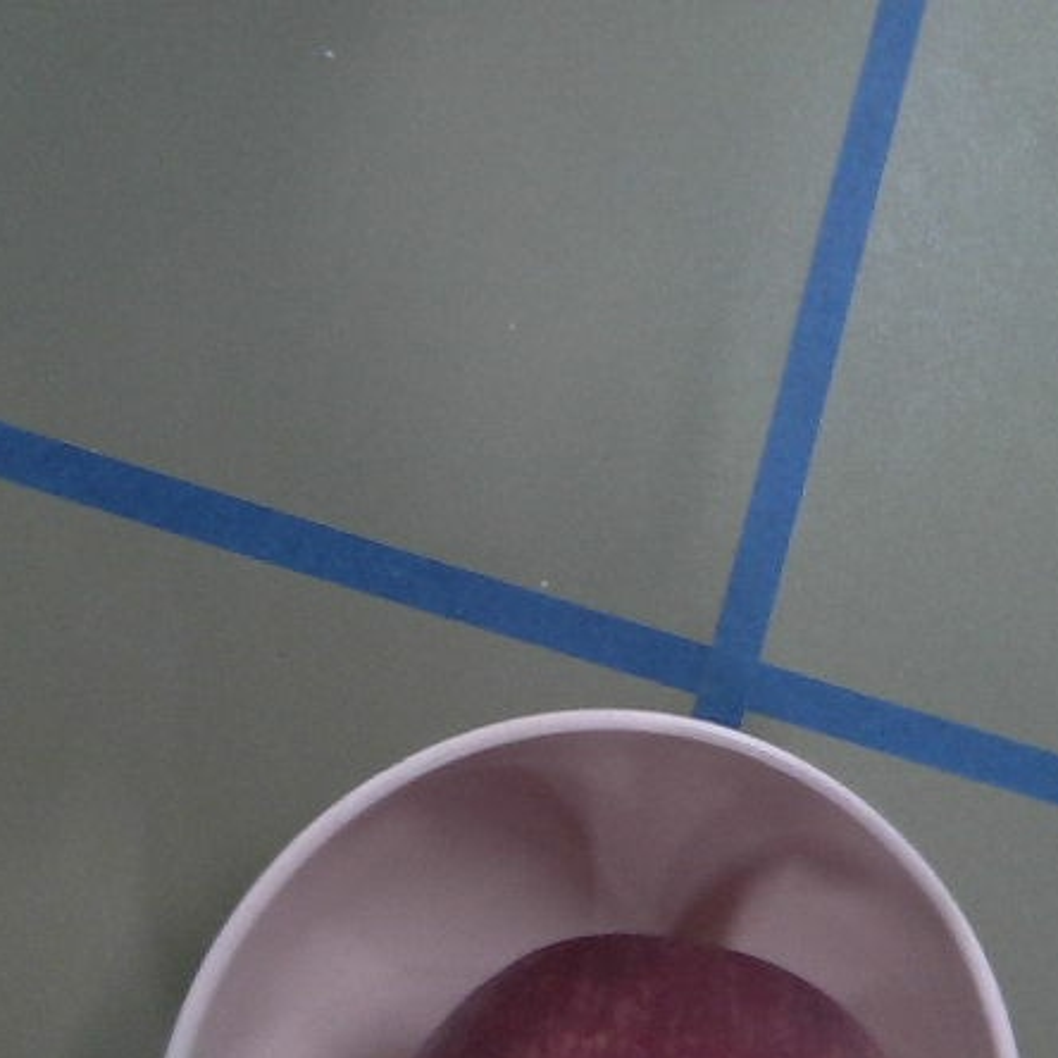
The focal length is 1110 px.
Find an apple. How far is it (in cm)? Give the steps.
Position in the image: (611, 1037)
Endpoints: (430, 1038), (870, 1038)
Size in pixels = 870 − 430 = 440 px
Actual size ≈ 6.4 cm
Depth = focal length × actual size / size in pixels = 1110 × 6.4 / 440 = 16.1 cm
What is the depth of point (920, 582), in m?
0.224
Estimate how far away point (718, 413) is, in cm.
22.2
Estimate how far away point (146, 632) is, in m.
0.205
